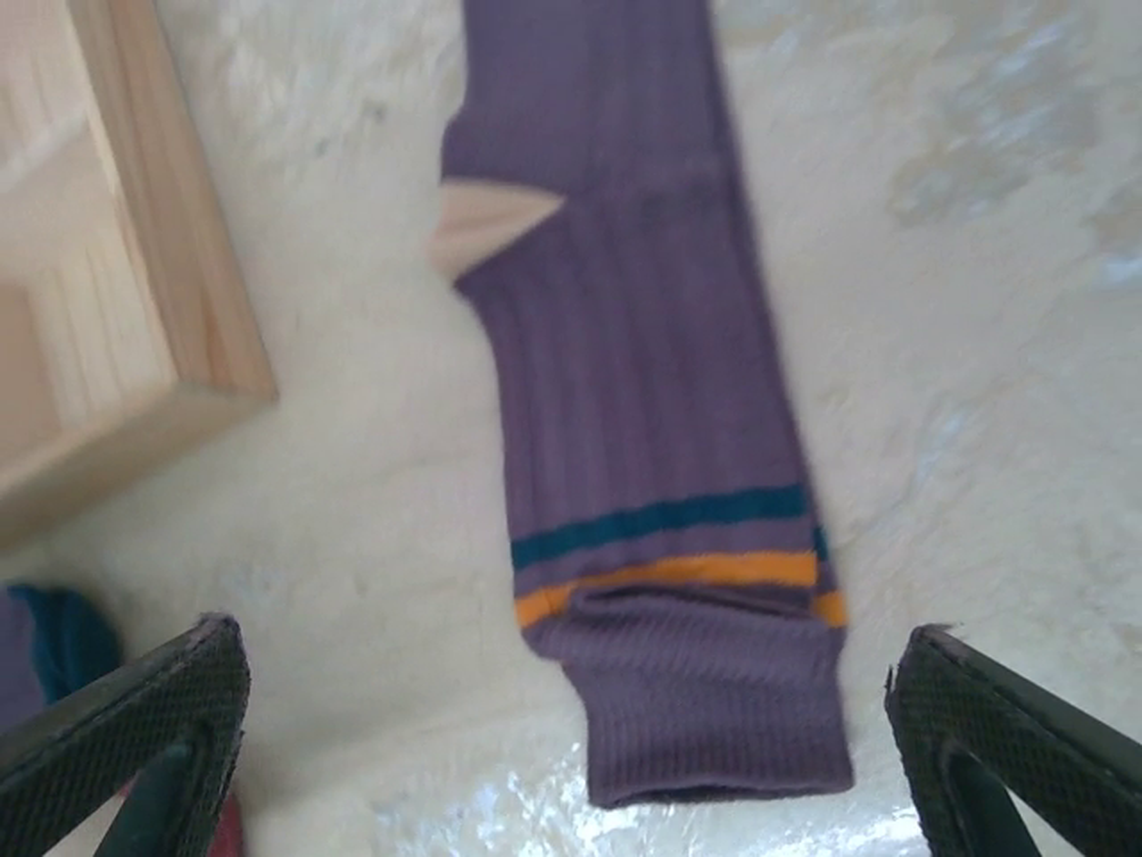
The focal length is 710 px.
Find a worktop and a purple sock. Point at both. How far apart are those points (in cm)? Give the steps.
Worktop: pixel (1017, 232), depth ≈ 20.0 cm
Purple sock: pixel (643, 411), depth ≈ 21.8 cm
Gap across the image ≈ 11.7 cm
Depth gap = 21.8 − 20.0 = 1.8 cm
Straight-line distance = √(gap across the image² + depth gap²) = √(11.7² + 1.8²) = 11.8 cm
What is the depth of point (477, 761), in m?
0.237
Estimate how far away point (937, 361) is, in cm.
20.3
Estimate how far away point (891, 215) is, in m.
0.211
